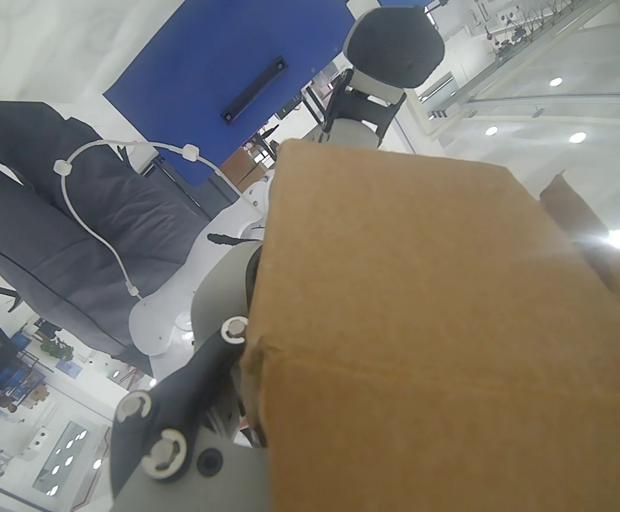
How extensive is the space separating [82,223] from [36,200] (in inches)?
3.66

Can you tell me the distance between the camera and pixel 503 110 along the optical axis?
17.520 ft

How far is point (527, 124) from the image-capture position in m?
4.951

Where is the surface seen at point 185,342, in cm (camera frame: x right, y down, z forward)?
(-17.9, 12.5, 38.0)

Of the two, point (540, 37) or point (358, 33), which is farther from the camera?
point (540, 37)

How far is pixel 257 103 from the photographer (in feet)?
1.620

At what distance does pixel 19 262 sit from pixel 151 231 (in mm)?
254

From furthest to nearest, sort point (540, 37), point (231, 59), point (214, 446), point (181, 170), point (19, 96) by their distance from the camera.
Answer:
point (540, 37) > point (181, 170) > point (231, 59) > point (19, 96) > point (214, 446)

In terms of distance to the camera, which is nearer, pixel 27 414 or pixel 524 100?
pixel 27 414

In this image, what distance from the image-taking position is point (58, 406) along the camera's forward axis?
4.131 metres

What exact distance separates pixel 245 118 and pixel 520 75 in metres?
6.780

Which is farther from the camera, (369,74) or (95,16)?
(95,16)

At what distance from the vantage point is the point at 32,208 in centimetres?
46.5

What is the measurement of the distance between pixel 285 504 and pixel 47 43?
1.264 feet

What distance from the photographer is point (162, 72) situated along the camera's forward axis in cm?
40.9

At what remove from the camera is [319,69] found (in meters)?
0.497

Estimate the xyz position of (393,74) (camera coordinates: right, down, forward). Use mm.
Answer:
(54, -118, 191)

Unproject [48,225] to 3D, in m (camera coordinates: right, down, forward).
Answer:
(-0.513, -0.063, 0.480)

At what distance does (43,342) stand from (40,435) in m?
1.568

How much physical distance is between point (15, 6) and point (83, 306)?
51.9 centimetres

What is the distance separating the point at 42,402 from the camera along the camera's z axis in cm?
396.4

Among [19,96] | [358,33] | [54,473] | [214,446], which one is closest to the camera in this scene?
[214,446]

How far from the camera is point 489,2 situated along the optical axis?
4.745m
